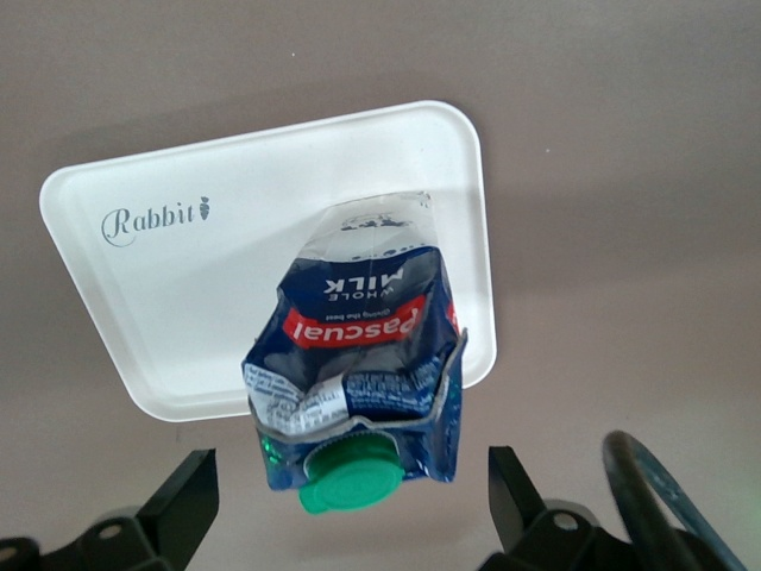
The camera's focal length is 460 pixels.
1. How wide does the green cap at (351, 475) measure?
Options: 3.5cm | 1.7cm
3.5cm
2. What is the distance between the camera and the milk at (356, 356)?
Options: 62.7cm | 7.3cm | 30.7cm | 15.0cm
15.0cm
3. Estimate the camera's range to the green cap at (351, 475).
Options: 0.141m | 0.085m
0.141m
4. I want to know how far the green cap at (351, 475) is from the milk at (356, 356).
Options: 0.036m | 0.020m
0.036m
